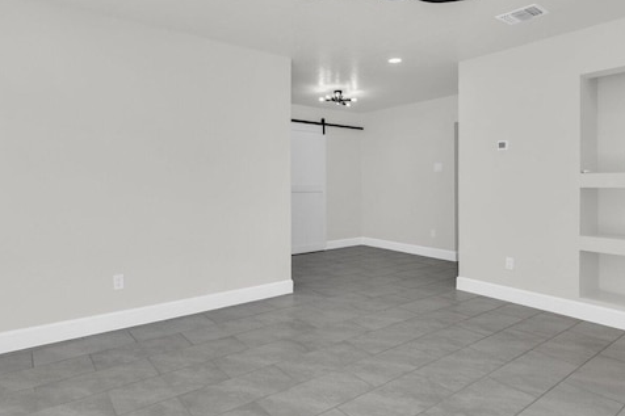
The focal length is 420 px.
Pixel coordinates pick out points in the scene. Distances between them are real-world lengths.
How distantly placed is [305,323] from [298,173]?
397 centimetres

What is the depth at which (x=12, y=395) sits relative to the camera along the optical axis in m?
2.54

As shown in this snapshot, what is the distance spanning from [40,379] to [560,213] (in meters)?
4.39

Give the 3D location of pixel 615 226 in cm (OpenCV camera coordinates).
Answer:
(291, 17, 392)

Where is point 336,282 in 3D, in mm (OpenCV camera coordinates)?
(309, 932, 5256)

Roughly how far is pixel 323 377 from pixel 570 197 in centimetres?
285

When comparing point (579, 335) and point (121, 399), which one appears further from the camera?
point (579, 335)

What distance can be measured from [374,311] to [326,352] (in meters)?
1.08

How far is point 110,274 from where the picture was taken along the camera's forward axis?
11.8 feet

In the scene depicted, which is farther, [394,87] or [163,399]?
[394,87]

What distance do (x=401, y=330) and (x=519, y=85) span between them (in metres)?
2.73

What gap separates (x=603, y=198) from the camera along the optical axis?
3994 mm

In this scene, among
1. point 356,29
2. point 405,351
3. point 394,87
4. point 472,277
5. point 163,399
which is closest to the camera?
point 163,399

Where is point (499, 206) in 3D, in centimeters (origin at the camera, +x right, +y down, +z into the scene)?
(201, -2, 440)

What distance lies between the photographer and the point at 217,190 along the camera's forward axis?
415cm

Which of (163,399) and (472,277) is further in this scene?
(472,277)

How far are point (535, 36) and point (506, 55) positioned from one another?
409mm

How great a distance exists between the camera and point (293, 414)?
231 cm

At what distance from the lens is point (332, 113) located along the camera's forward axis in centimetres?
774

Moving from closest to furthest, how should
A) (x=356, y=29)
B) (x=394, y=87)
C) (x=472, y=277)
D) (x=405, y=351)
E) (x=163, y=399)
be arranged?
(x=163, y=399)
(x=405, y=351)
(x=356, y=29)
(x=472, y=277)
(x=394, y=87)

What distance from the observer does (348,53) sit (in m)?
4.37

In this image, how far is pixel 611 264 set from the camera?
397 cm

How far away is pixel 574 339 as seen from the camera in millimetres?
3342
